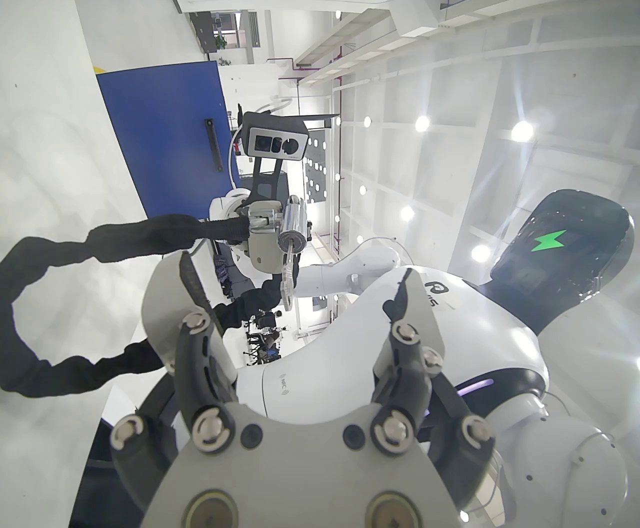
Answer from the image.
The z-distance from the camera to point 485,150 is 378.2 centimetres.
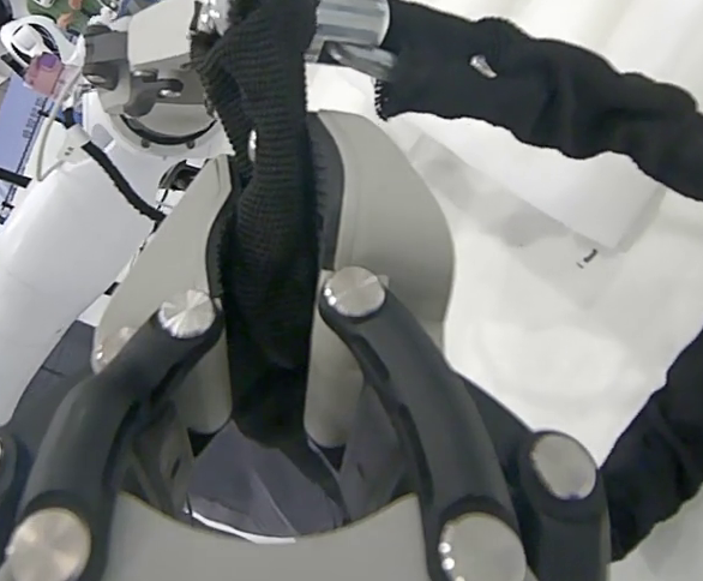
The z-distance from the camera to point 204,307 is 8.7 centimetres.
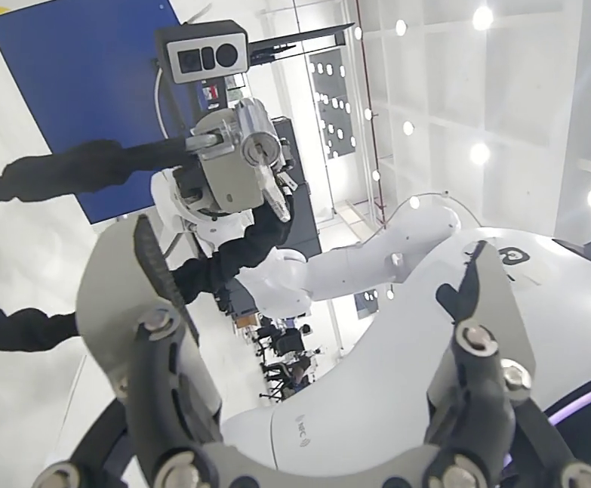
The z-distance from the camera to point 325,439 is 39.3 centimetres.
